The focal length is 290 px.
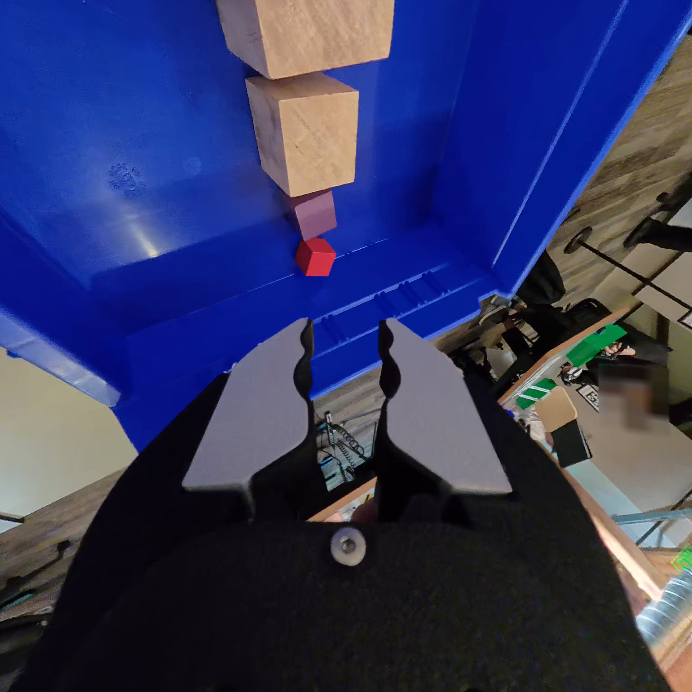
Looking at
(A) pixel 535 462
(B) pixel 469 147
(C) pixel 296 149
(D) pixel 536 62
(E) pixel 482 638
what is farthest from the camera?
(B) pixel 469 147

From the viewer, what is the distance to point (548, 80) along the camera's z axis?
0.152 metres

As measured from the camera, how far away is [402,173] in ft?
0.720

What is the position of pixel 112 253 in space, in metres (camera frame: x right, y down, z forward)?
(-0.131, -0.052, 0.162)

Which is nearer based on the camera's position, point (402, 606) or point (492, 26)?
point (402, 606)

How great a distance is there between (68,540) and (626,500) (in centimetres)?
736.9

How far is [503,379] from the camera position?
211.2 centimetres

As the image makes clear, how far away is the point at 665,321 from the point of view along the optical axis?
479.9 centimetres

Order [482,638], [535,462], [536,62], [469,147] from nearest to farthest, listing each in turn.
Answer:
[482,638]
[535,462]
[536,62]
[469,147]

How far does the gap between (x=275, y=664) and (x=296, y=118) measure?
16.2 centimetres

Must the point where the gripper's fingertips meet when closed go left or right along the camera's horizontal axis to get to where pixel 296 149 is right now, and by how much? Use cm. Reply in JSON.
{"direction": "left", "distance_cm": 2.3}

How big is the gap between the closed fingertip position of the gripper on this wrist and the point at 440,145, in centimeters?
17.4

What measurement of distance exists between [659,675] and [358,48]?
0.173m

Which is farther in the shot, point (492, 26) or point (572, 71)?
point (492, 26)

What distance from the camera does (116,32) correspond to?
110 mm

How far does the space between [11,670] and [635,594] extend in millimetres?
5225

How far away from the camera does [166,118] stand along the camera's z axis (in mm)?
133

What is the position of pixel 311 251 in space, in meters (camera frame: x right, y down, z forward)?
(-0.024, -0.066, 0.202)

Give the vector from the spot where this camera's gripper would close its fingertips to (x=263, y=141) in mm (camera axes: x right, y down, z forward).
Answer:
(-42, -92, 2)

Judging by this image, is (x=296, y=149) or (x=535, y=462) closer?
(x=535, y=462)

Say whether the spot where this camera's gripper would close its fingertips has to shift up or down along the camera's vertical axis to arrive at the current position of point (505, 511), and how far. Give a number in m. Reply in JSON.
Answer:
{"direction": "down", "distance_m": 0.044}

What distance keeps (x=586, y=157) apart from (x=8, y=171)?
0.272 meters

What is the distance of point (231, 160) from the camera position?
0.158 m

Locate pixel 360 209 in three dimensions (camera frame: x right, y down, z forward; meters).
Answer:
(0.011, -0.106, 0.224)

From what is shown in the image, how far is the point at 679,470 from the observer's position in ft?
16.136

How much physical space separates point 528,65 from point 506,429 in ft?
0.651

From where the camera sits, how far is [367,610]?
4.2 centimetres
